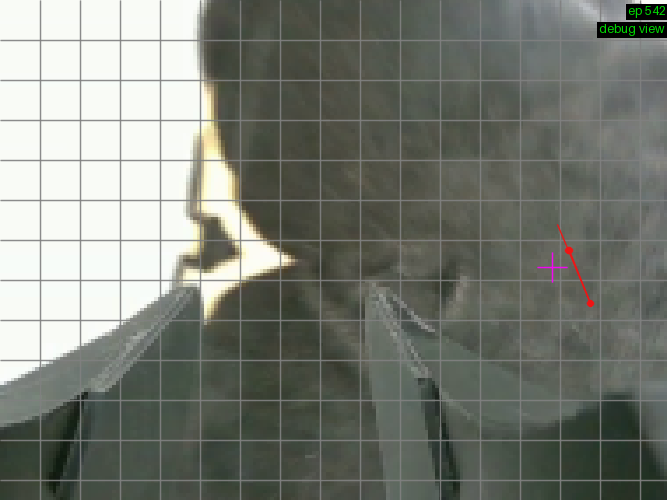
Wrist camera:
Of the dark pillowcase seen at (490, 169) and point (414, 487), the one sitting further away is the dark pillowcase seen at (490, 169).
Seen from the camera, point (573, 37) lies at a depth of 34 cm.
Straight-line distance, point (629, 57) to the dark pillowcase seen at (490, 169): 11 cm.
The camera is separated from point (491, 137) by 33 cm.
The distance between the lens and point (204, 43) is 31 cm.
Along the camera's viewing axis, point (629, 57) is 35 cm out.
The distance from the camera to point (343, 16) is 32 cm.
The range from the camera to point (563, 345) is 33 cm.
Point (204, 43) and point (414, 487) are 28 cm apart.
